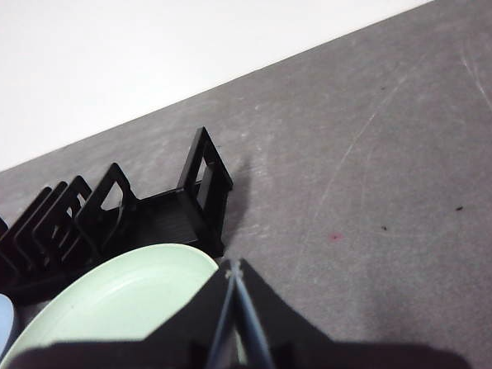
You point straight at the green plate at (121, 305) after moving 0.09 m left and 0.12 m down.
